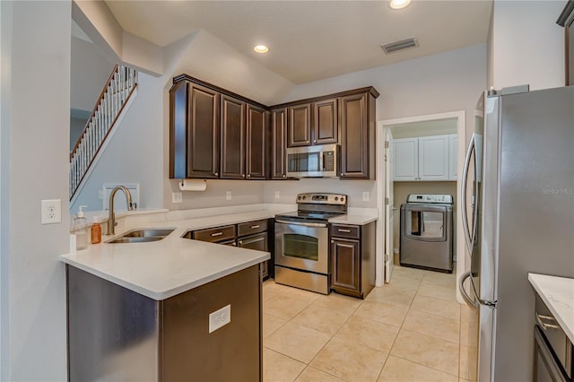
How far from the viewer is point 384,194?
11.9 feet

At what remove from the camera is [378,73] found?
3.61 m

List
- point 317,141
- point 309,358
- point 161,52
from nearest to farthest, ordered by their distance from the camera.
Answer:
point 309,358 < point 161,52 < point 317,141

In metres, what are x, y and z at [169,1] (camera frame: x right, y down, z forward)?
(-0.97, -1.55, 2.27)

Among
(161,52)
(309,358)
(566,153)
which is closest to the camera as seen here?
(566,153)

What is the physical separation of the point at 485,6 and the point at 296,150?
239cm

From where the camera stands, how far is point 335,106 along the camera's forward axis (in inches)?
140

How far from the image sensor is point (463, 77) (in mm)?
3107

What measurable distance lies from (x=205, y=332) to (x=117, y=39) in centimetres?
278

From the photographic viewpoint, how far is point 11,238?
4.45ft

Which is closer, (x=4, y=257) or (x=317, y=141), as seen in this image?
(x=4, y=257)

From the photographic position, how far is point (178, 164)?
308cm

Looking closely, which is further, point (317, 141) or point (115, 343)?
point (317, 141)

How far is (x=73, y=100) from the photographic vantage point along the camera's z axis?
5.62 meters

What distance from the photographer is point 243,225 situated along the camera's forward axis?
10.9 ft

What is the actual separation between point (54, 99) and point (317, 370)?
2344 mm

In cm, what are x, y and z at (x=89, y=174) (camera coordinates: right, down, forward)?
(-312, -26, 438)

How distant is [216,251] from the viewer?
5.29 feet

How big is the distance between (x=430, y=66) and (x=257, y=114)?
2250mm

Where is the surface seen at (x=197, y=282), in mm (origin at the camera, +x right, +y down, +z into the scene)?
(-362, 373, 1128)

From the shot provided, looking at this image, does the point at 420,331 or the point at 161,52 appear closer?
the point at 420,331

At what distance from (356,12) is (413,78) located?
1.35 m

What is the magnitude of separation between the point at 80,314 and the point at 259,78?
3183 millimetres
